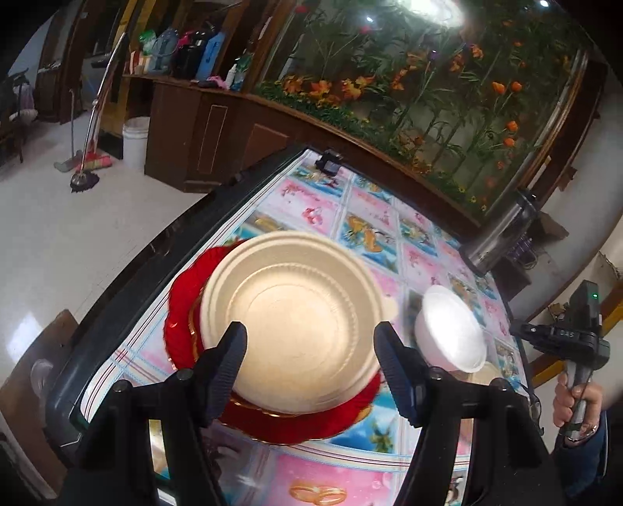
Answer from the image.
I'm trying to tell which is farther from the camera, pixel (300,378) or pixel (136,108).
pixel (136,108)

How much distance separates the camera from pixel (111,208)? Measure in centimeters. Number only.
106.4

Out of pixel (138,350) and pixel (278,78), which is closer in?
pixel (138,350)

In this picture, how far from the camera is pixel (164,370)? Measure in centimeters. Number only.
16.1

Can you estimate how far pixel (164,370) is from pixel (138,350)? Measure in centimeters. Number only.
3.0

